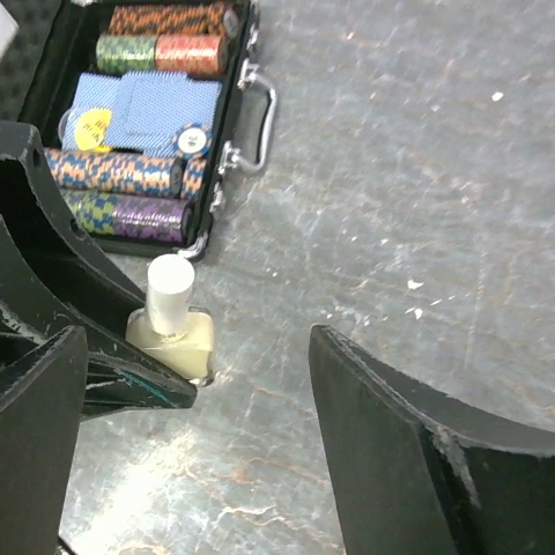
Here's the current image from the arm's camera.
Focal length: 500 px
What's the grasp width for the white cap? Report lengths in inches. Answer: 0.6 inches
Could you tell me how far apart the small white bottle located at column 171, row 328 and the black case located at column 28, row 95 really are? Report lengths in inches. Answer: 17.5 inches
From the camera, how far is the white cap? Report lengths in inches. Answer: 6.6 inches
